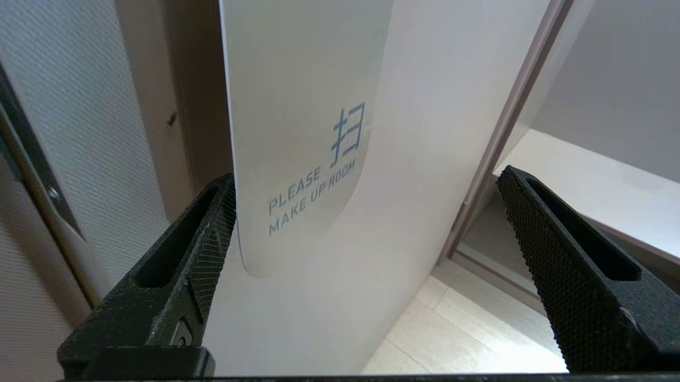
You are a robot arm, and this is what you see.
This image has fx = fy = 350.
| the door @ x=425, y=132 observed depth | 46.1 centimeters |
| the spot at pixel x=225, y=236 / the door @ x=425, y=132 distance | 39.4 centimeters |
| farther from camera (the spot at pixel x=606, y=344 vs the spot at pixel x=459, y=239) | the spot at pixel x=459, y=239 |
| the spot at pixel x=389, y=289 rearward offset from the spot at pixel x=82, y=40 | 64.0 centimeters |
